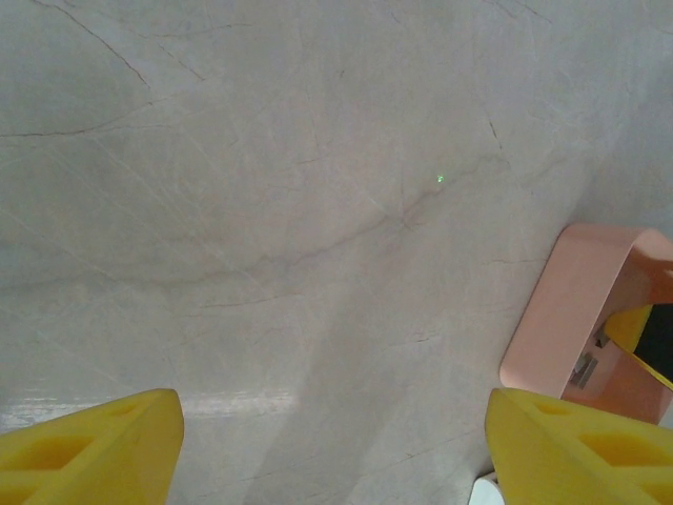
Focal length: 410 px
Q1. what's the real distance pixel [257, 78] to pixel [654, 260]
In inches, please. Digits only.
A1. 12.2

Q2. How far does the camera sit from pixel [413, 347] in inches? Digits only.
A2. 8.8

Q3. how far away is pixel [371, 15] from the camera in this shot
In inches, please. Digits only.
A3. 6.2

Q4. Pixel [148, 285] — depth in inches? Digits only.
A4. 5.7

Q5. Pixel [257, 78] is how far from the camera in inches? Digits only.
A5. 5.7

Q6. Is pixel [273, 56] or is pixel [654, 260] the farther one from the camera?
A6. pixel [654, 260]

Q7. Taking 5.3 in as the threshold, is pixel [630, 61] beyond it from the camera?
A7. Yes.

